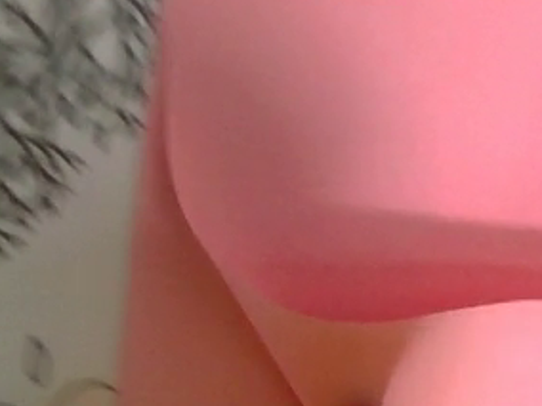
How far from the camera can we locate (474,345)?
98 mm

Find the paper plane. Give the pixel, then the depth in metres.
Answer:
(500, 0), 0.084 metres

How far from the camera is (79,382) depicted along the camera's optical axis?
8.0cm

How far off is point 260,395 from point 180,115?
0.036m

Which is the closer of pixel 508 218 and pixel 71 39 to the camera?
pixel 71 39

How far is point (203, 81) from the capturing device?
2.92 inches

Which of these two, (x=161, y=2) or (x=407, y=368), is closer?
(x=161, y=2)

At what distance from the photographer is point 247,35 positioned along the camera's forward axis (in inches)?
2.91

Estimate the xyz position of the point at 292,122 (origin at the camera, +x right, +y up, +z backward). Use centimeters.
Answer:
(0.2, 0.8, -7.9)

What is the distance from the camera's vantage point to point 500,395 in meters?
0.103

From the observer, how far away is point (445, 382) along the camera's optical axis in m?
0.098

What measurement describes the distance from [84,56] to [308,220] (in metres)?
0.030

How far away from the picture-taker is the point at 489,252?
3.76 inches

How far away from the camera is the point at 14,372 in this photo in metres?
0.077

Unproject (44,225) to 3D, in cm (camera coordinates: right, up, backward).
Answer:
(-2.1, -0.2, -7.3)

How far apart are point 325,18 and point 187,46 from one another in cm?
1.5
